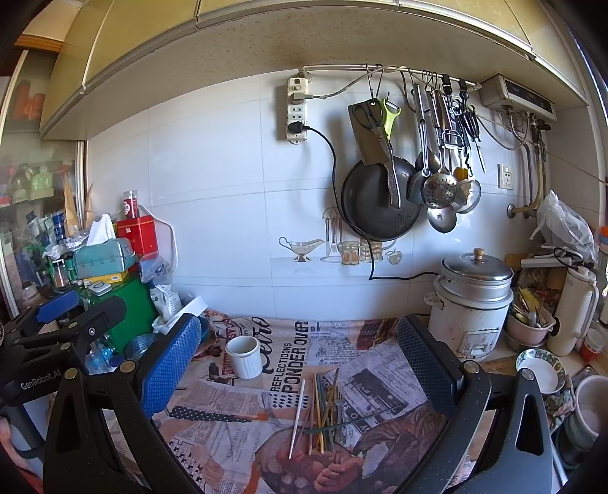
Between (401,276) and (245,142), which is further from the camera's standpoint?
(401,276)

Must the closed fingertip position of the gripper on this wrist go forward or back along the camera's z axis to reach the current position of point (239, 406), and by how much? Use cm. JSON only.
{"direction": "forward", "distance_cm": 32.7}

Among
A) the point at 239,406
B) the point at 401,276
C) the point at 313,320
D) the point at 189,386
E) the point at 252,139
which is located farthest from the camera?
the point at 313,320

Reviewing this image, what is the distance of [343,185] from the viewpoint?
594 millimetres

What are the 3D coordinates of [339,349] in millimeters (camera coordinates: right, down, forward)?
(128, 301, 663)

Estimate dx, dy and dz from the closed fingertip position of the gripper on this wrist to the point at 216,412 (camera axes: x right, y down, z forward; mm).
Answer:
(-190, 342, 303)

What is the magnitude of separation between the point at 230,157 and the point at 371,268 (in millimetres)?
551

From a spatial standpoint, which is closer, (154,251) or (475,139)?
(475,139)

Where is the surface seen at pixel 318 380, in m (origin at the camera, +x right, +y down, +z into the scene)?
(0.054, 0.329, 0.531)

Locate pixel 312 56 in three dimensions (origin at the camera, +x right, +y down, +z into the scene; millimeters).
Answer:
(41, -536, 483)

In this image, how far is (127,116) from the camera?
629mm

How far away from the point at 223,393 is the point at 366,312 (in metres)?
0.51

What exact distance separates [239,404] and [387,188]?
0.65 metres

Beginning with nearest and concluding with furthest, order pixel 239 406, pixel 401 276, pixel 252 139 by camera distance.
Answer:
pixel 239 406
pixel 252 139
pixel 401 276

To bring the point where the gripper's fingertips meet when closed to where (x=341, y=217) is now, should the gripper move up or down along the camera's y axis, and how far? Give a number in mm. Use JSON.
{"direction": "up", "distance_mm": 134}

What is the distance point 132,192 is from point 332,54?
78.1 cm

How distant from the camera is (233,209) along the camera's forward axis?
0.69m

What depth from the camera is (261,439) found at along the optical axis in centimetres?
36.6

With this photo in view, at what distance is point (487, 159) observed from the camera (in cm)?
55.0

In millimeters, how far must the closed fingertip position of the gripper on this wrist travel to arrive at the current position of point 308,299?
626

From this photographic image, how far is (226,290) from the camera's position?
2.522 feet

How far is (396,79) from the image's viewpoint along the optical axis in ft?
1.74

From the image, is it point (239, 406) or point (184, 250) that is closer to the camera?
point (239, 406)

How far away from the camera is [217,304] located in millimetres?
787

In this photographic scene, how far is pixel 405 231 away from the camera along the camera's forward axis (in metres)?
0.60

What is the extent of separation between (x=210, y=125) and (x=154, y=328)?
65.5 centimetres

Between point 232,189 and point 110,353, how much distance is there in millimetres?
636
